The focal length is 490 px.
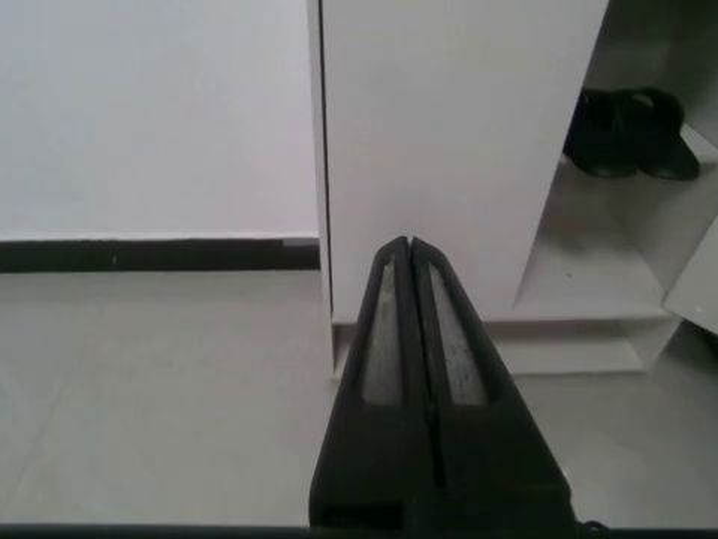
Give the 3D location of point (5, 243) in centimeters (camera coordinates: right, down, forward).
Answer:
(-58.0, -4.3, 81.3)

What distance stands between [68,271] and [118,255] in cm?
10.4

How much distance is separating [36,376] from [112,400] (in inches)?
5.12

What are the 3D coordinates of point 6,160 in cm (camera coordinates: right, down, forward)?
(-51.6, -15.9, 72.7)

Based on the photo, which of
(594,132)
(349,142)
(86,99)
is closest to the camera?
(349,142)

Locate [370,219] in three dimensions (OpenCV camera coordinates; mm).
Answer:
(11, -51, 496)

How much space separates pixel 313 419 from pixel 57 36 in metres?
0.586

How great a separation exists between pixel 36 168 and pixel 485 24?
0.677 metres

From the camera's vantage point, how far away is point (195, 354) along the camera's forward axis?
2.419 ft

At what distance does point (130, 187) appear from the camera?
2.499 feet

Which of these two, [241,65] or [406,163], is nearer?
[406,163]

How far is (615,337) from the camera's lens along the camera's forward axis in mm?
730

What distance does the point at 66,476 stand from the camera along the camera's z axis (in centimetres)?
60.8

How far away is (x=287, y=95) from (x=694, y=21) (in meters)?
0.521

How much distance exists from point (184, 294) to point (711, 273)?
750 mm

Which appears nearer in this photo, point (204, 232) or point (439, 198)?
point (439, 198)

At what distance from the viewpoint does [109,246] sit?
0.819 metres

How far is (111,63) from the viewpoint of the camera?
0.643 metres

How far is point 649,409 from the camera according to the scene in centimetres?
67.6

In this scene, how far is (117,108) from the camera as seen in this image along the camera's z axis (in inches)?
26.81

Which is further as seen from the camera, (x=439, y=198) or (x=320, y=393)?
(x=320, y=393)

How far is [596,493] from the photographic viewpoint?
1.949 ft

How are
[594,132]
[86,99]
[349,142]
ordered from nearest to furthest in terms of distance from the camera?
[349,142] → [594,132] → [86,99]
